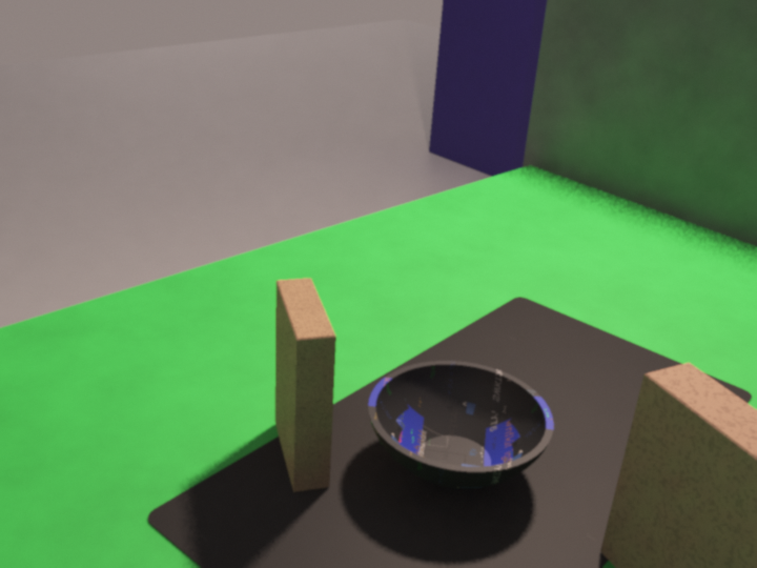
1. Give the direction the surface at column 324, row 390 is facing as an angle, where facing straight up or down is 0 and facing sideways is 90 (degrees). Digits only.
90
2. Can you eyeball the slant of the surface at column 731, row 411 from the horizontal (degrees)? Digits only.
0
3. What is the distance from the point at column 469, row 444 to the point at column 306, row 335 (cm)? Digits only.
15.7
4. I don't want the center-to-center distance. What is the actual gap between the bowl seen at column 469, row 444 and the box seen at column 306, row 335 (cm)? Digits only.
2.6
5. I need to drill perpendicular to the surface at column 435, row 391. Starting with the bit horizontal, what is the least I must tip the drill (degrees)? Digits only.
37
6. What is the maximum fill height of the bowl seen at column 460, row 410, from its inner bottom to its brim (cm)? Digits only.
3.8
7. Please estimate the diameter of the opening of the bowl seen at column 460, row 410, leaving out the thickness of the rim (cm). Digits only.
10.7
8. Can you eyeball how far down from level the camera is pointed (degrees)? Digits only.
27
